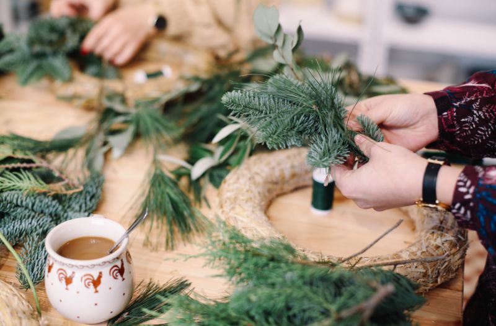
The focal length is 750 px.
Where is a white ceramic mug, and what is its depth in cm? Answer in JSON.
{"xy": [90, 276], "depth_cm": 74.8}
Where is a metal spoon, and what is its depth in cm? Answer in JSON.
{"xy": [129, 230], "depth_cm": 78.2}
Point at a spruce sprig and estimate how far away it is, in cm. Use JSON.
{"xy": [299, 116], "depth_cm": 81.5}
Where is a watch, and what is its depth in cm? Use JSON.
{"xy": [431, 184], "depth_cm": 75.2}
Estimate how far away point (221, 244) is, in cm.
73.3
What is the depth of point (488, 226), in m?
0.722
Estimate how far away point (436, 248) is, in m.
0.847
